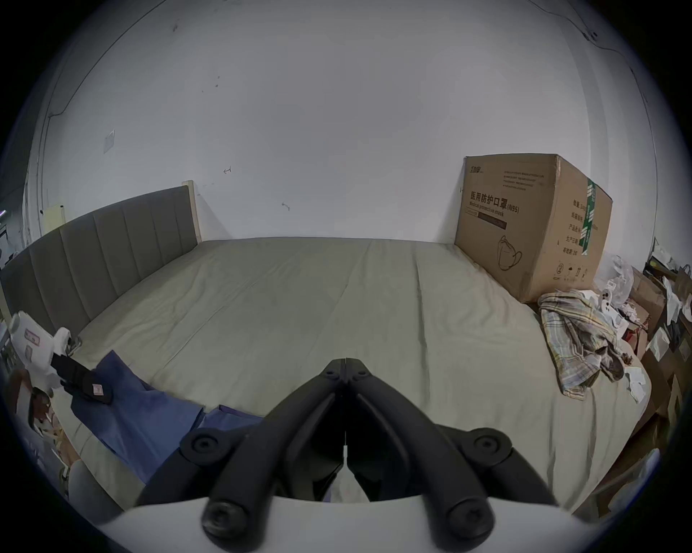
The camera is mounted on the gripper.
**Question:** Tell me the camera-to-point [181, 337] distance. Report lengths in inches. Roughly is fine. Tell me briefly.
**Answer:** Looks like 14 inches.

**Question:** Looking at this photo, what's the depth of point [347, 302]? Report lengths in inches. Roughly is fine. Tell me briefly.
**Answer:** Close to 20 inches.

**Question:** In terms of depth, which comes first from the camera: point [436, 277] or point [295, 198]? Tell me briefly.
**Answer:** I'd say point [436, 277].

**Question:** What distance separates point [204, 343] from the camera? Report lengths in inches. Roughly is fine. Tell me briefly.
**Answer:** I'd estimate 14 inches.

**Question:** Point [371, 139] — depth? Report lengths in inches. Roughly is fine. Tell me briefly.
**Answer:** It's roughly 33 inches from the lens.

